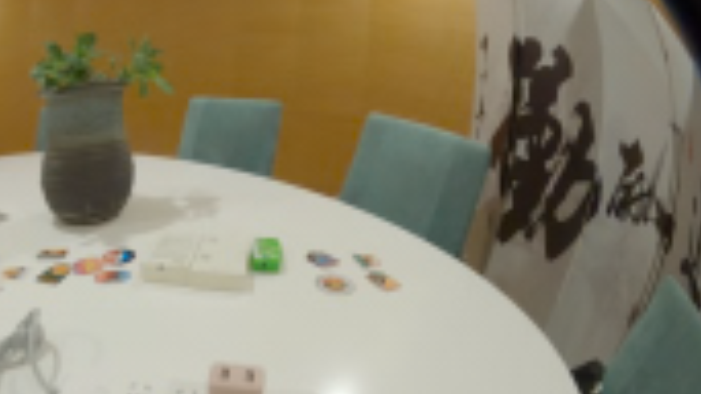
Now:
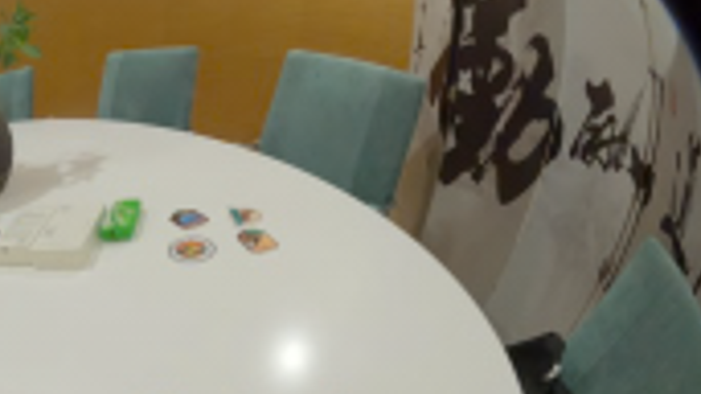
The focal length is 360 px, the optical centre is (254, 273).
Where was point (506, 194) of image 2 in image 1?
[552, 252]
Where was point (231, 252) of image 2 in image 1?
[366, 289]
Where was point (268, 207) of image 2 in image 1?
[383, 254]
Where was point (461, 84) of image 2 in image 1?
[518, 150]
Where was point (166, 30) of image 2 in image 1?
[234, 80]
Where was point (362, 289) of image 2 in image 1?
[468, 321]
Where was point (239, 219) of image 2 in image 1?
[363, 263]
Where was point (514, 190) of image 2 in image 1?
[559, 248]
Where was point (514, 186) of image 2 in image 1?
[559, 244]
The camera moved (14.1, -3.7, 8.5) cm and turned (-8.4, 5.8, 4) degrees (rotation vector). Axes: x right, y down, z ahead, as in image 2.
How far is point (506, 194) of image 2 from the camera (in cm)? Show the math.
Same point in image 1: (552, 252)
Lens distortion: too large to triangulate
Estimated depth ~ 97.6 cm
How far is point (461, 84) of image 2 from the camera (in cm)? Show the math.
Same point in image 1: (518, 150)
Lens distortion: too large to triangulate
Estimated depth ~ 79.7 cm
